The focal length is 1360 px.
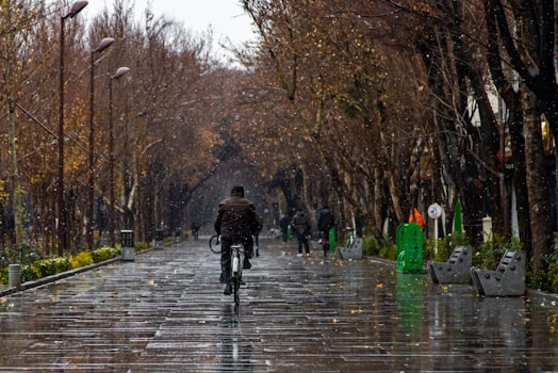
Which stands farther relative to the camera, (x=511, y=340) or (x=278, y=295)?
(x=278, y=295)

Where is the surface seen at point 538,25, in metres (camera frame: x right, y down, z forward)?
(4.68, -2.92, 24.69)

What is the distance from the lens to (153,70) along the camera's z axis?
69732 millimetres

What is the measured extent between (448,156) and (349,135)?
12.1 metres

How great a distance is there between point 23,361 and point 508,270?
14204mm

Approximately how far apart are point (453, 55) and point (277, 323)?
1235cm

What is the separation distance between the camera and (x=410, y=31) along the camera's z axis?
1277 inches

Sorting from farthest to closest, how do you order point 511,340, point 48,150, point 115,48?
point 115,48, point 48,150, point 511,340

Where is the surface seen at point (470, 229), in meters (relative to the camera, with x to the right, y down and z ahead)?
(4.96, 1.12, 35.43)

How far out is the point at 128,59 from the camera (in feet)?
224

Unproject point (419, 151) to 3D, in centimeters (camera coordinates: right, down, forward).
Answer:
(467, -116, 4549)

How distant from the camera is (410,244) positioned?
3804 cm

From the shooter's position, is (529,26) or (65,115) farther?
(65,115)

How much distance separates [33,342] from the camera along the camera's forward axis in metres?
16.9

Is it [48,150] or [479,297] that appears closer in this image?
[479,297]

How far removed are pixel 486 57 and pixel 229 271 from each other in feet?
24.8

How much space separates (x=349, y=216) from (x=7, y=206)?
18.3 m

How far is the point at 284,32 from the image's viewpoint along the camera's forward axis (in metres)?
47.4

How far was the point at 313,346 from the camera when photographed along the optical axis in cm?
1583

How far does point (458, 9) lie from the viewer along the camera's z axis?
2906 centimetres

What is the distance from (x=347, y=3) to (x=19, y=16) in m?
11.2

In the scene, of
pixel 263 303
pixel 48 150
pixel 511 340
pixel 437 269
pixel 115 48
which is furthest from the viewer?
pixel 115 48

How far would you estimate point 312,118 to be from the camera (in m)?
52.7
